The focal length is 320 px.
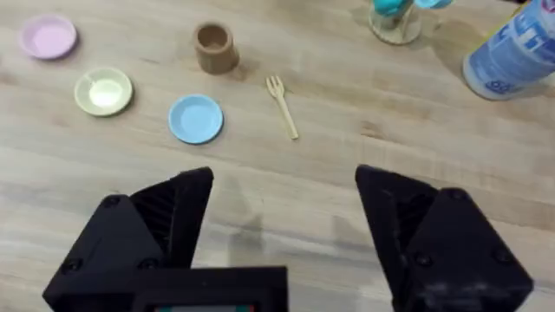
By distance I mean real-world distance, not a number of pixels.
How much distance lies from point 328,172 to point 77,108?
0.383m

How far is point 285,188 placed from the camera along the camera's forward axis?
46.9cm

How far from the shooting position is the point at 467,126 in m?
0.540

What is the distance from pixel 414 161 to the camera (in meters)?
0.507

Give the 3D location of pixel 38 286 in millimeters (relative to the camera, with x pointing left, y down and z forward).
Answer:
(301, 168, 393)

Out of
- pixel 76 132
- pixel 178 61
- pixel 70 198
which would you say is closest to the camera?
pixel 70 198

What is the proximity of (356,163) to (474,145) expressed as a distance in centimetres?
21.2

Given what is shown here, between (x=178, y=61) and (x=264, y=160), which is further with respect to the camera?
(x=178, y=61)

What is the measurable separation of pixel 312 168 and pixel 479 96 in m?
0.337

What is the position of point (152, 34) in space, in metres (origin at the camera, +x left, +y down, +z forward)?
(0.211, -0.192, 0.519)

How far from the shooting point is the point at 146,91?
19.17 inches

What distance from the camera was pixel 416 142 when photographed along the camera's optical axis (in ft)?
1.700

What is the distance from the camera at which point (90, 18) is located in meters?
0.514

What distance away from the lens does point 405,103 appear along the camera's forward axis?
53.8cm

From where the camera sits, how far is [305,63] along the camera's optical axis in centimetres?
53.8

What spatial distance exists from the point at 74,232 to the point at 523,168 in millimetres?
690

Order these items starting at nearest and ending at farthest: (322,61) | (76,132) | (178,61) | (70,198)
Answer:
1. (70,198)
2. (76,132)
3. (178,61)
4. (322,61)

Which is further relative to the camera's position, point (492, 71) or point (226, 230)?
point (492, 71)

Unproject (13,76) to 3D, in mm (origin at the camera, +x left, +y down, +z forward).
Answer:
(396, -111, 468)

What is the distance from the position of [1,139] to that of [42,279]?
0.666 feet

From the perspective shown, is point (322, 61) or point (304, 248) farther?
point (322, 61)

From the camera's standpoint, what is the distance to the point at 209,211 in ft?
1.462

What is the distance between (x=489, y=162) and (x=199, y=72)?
0.497 meters
